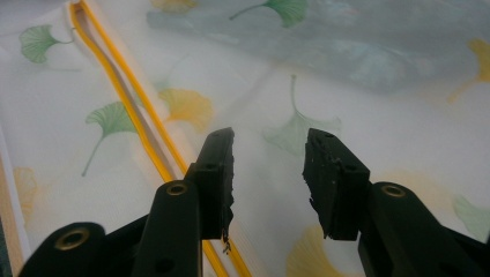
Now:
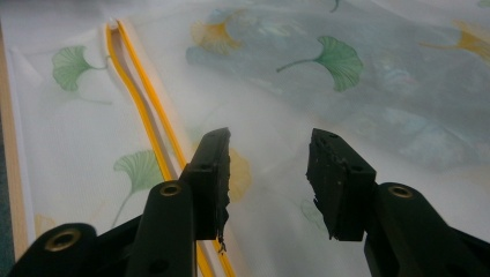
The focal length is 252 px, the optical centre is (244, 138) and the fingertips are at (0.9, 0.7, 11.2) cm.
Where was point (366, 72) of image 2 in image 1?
[311, 8]
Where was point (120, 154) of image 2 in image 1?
[91, 109]
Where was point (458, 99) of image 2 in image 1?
[395, 23]
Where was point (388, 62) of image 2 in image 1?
out of view
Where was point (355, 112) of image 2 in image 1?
[305, 47]
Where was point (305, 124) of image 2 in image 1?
[263, 64]
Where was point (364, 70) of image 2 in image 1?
[309, 7]
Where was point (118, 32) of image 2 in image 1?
[82, 9]
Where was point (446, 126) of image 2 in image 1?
[387, 47]
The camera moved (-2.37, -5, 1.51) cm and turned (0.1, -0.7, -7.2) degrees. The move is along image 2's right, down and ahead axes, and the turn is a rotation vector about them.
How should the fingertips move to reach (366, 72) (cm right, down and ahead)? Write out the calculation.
Match in image 1: (311, 8)
Lens distortion: small
Corrected for the turn = (311, 8) rotated by (-0.1, 0.7, 7.2) degrees = (330, 18)
Shift in y = 18 - 72 = -54 px
Pixels from centre = 18 - 138 = -120 px
Depth = (focal length * move down - pixels from centre * move ahead) / shift = (252 * (-5) - (-120) * 1.51) / (-54) = (-1260 - (-181.2)) / (-54) = -1078.8 / (-54) = 20.0 cm
Right of the camera = (x - centre x) * depth / focal length = (366 - 244) * 20.0 / 252 = 9.7 cm
Down from the camera = (y - centre y) * depth / focal length = (72 - 138) * 20.0 / 252 = -5.2 cm
Offset = (right, down, depth) - fingertips = (9.7, -5.2, 20.0) - (0.9, 0.7, 11.2) = (8.8, -5.9, 8.8) cm
Would closing now pinch that exact spot? no
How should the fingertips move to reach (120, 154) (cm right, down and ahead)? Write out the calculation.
Match in image 1: (91, 109)
Lens distortion: small
Corrected for the turn = (91, 109) rotated by (-0.1, 0.7, 7.2) degrees = (100, 91)
Shift in y = 91 - 154 = -63 px
Pixels from centre = 91 - 138 = -47 px
Depth = (focal length * move down - pixels from centre * move ahead) / shift = (252 * (-5) - (-47) * 1.51) / (-63) = (-1260 - (-70.97)) / (-63) = -1189.03 / (-63) = 18.9 cm
Right of the camera = (x - centre x) * depth / focal length = (120 - 244) * 18.9 / 252 = -9.3 cm
Down from the camera = (y - centre y) * depth / focal length = (154 - 138) * 18.9 / 252 = 1.2 cm
Offset = (right, down, depth) - fingertips = (-9.3, 1.2, 18.9) - (0.9, 0.7, 11.2) = (-10.2, 0.5, 7.7) cm
Would closing now pinch that exact spot? no
